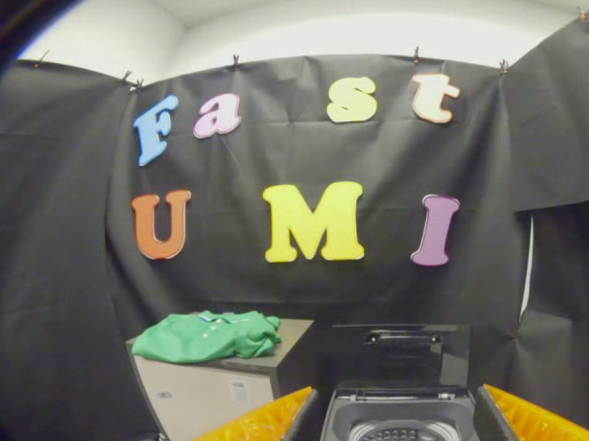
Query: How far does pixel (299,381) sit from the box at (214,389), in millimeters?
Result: The actual distance between the box at (214,389) and pixel (299,381) is close to 205 mm.
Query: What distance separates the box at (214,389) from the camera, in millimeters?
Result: The distance between the lens and the box at (214,389) is 536 mm.
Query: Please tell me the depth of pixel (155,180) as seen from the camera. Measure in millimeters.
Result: Pixel (155,180) appears at a camera distance of 1294 mm.
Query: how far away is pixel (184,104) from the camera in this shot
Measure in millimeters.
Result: The distance between the lens and pixel (184,104) is 1296 mm.
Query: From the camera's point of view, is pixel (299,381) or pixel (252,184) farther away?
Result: Of the two, pixel (252,184) and pixel (299,381), the farther is pixel (252,184).
